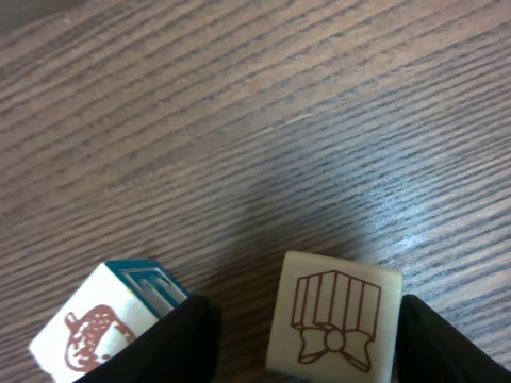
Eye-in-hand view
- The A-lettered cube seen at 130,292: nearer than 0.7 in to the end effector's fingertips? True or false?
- False.
